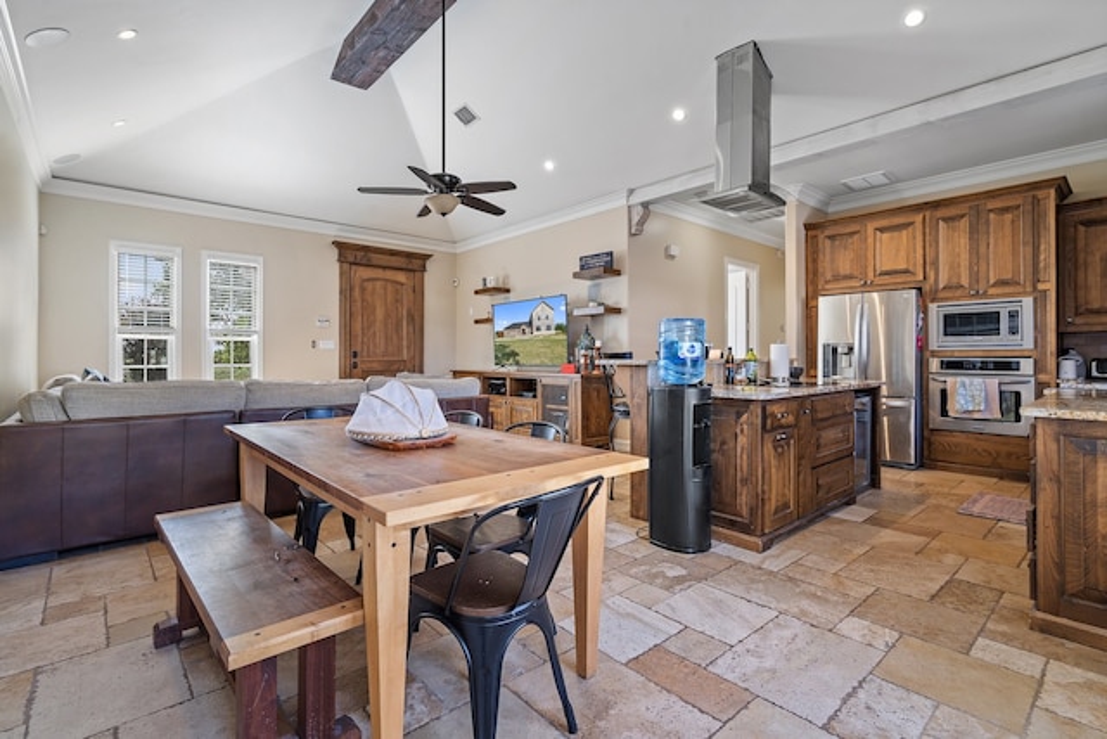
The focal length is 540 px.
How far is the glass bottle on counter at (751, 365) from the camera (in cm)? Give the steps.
Edges: (751, 347), (750, 384)
Real size: about 27.8 cm
Size in the image = sqrt((751 - 750)^2 + (384 - 347)^2) = 37 px
Depth = focal length * real size / size in the image = 540 * 27.8 / 37 = 405.7 cm
